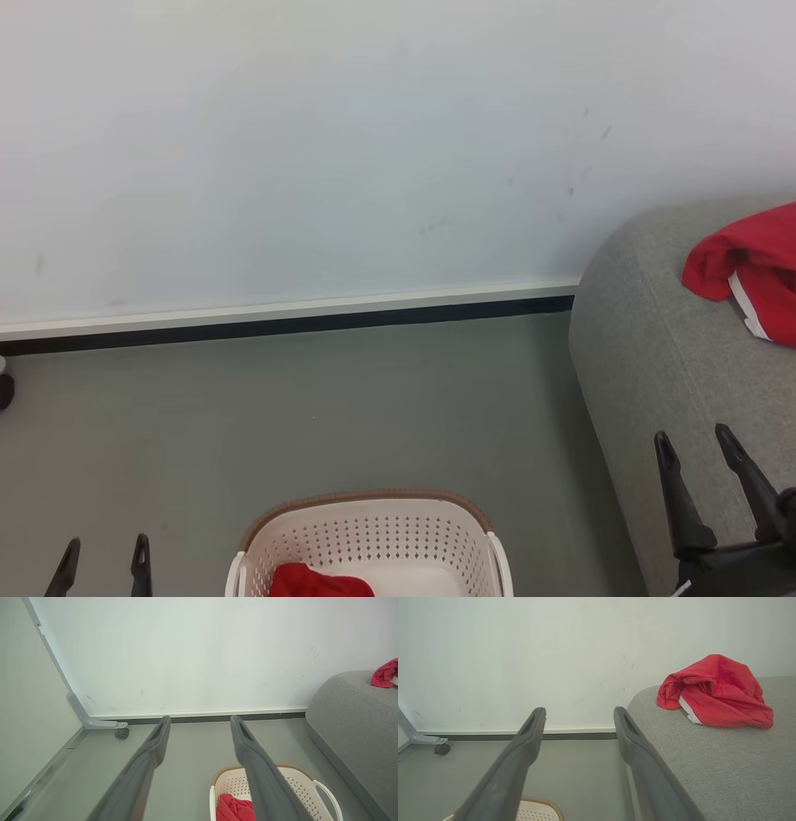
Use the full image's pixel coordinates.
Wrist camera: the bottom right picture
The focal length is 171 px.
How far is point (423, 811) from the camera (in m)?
0.582
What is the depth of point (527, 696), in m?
0.739
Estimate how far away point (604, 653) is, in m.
0.622
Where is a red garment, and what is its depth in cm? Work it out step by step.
Location: (714, 692)
Edges: (714, 726), (718, 654)
Size in pixels = √((718 - 714)² + (726 - 654)²) = 72 px
Physical size ≈ 13.6 cm
Distance from the camera = focal length · physical size / size in pixels = 171 · 13.6 / 72 = 32.3 cm
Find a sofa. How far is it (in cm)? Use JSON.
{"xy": [729, 764], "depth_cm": 24.3}
